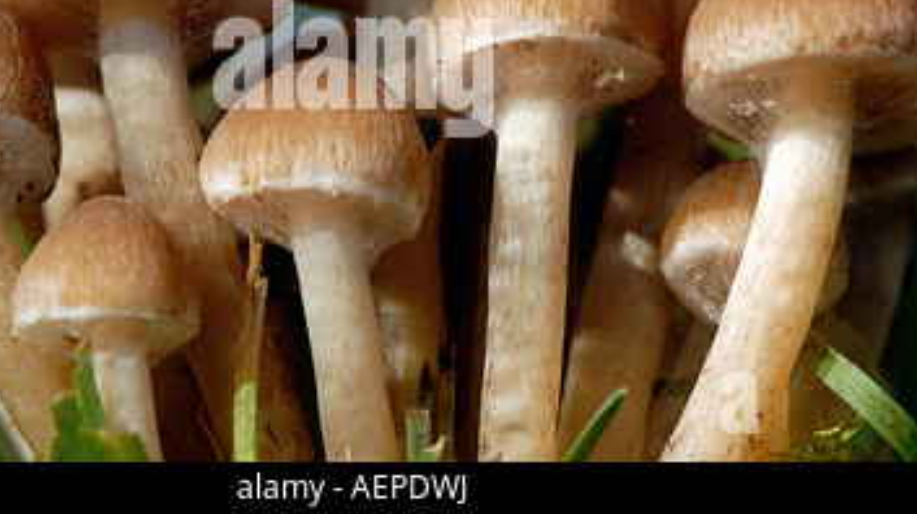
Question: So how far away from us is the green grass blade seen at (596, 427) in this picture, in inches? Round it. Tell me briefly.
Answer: Estimated at 6 inches.

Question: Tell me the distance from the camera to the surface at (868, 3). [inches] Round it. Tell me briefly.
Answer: About 6 inches from the camera.

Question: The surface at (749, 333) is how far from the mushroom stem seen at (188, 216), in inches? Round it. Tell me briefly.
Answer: The distance is about 2 inches.

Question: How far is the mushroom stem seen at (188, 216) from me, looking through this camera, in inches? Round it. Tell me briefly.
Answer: The depth is 6 inches.

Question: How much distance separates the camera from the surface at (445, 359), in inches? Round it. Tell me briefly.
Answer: The camera is 7 inches from the surface at (445, 359).

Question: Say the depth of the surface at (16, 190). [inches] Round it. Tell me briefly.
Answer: 7 inches or so.

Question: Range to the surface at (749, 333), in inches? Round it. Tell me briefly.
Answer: Depth: 6 inches.

